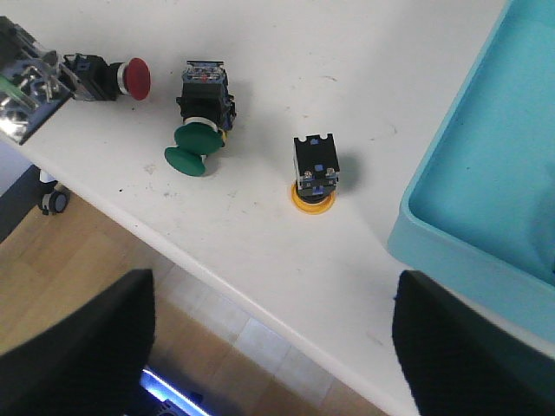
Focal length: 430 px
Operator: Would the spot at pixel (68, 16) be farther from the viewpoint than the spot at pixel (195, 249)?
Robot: Yes
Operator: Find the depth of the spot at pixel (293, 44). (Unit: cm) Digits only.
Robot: 44.2
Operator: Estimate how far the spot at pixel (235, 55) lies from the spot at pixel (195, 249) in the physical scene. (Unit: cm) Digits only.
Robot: 20.6
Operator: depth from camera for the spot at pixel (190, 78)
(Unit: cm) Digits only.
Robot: 35.5
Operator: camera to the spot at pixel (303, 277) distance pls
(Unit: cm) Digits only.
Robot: 34.9
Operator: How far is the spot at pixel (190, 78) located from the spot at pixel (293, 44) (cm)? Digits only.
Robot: 13.8
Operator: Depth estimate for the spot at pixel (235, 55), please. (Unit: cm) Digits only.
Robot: 43.8
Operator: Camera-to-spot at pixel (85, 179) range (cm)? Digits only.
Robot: 38.8
